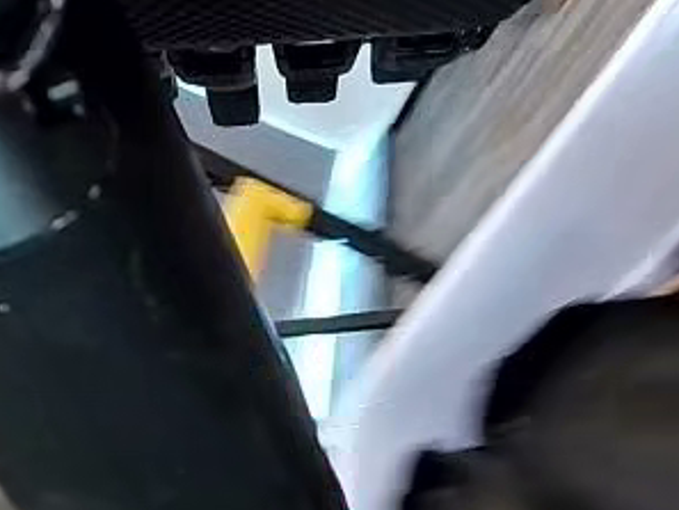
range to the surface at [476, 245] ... 297 millimeters.
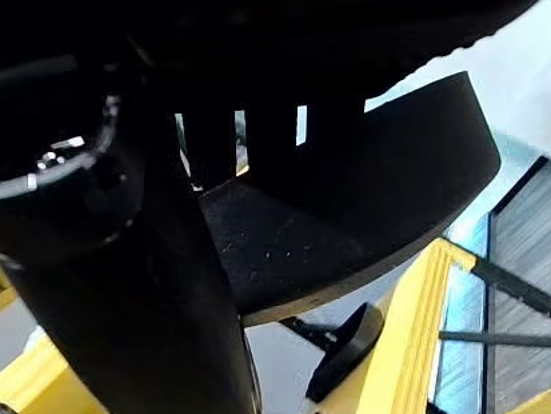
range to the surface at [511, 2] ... 61 millimeters.
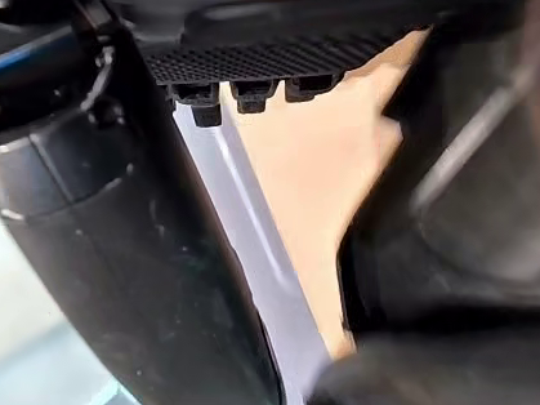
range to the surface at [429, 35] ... 99 millimeters.
